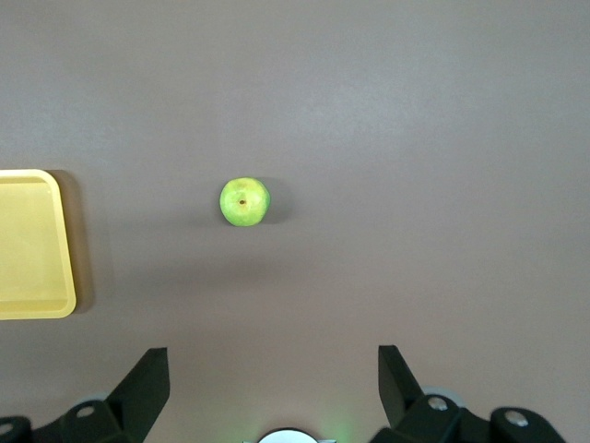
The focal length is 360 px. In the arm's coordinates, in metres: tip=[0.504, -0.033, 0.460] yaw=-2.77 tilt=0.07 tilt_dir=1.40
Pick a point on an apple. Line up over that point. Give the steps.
Apple: at (244, 198)
Where the gripper would land: (298, 210)
Offset right in the image ≈ -0.080 m
Offset up in the image ≈ 0.028 m
Image right, in the arm's axes = (cos(yaw), sin(yaw)) = (cos(-2.77), sin(-2.77)) = (-0.932, -0.363)
Image up, in the arm's axes = (-sin(yaw), cos(yaw)) = (0.363, -0.932)
Move = offset right × image right + offset up × image up = -0.080 × (-0.932, -0.363) + 0.028 × (0.363, -0.932) = (0.085, 0.003) m
New position = tip + move = (0.504, -0.033) + (0.085, 0.003) = (0.589, -0.030) m
Length of the move = √(0.085² + 0.003²) = 0.085 m
Lined up before moving (within 0.02 m)? 0.085 ≥ 0.02, so no
